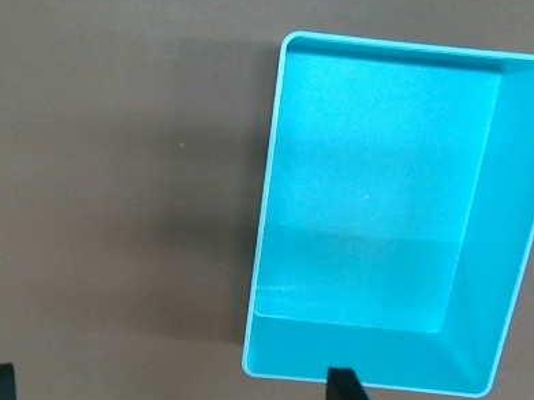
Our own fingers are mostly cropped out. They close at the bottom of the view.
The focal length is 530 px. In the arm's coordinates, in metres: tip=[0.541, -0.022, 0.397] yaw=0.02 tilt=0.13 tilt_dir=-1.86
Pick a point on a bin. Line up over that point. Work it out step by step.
Bin: at (529, 230)
Going straight down, the gripper lands at: (211, 154)
Error right in the picture ≈ 0.279 m
Error up in the picture ≈ -0.050 m
Picture right, in the arm's axes = (cos(yaw), sin(yaw)) = (cos(0.02), sin(0.02)) = (1.000, 0.020)
Picture up, in the arm's axes = (-sin(yaw), cos(yaw)) = (-0.020, 1.000)
Move = error right × picture right + error up × picture up = 0.279 × (1.000, 0.020) + (-0.050) × (-0.020, 1.000) = (0.280, -0.044) m
Target = tip + move = (0.541, -0.022) + (0.280, -0.044) = (0.821, -0.066) m
Distance to move = √(0.280² + (-0.044)²) = 0.283 m
Lined up to begin with (within 0.02 m)? 0.283 ≥ 0.02, so no
